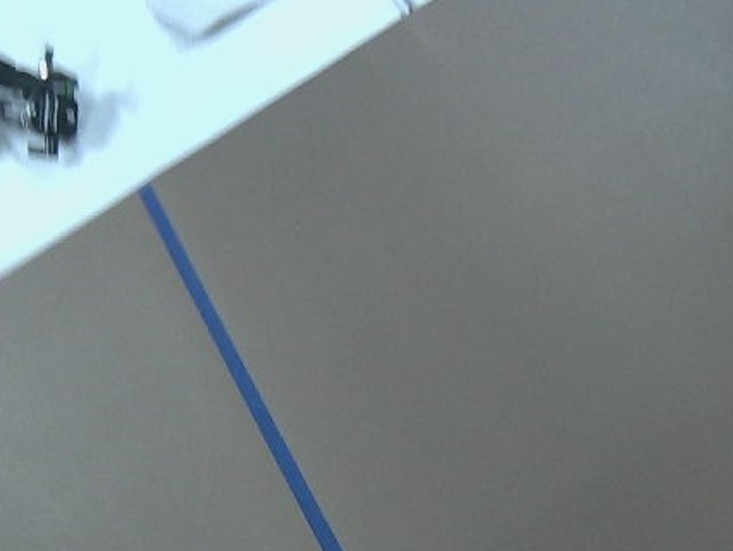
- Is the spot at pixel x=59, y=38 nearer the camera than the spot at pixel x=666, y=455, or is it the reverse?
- the spot at pixel x=666, y=455
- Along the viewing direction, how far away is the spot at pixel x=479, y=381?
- 451 millimeters
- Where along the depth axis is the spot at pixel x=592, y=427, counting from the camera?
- 428 millimeters
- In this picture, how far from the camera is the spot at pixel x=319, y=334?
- 483 millimeters
